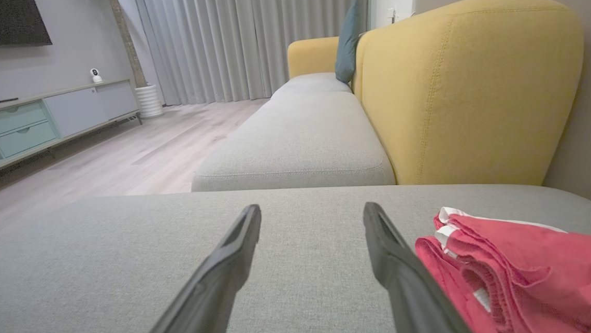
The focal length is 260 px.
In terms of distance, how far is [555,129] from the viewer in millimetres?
476

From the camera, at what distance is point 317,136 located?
79.1 cm

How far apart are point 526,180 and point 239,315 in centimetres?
64.3

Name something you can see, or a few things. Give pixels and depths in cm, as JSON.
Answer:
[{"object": "garment", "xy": [536, 275], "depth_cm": 14.3}, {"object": "low cabinet", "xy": [44, 118], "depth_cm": 199.6}, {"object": "yellow backrest", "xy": [463, 87], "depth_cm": 47.3}]

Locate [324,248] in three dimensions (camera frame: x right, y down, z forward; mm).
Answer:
(36, 103, 312)

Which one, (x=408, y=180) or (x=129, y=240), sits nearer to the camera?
(x=129, y=240)

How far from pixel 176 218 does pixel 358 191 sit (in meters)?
0.318

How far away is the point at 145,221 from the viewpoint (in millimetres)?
430

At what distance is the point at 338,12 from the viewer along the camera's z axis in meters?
3.355

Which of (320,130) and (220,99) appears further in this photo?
(220,99)

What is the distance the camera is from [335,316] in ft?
0.747

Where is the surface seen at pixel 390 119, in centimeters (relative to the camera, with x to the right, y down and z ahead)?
(27.5, -13.5, 74.1)

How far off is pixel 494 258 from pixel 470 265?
4.0 cm

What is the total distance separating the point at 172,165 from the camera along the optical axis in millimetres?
1735

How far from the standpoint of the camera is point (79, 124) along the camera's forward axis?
2285 mm

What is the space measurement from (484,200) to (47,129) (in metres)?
2.766

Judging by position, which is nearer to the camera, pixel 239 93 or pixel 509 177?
pixel 509 177

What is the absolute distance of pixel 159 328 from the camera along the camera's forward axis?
5.8cm
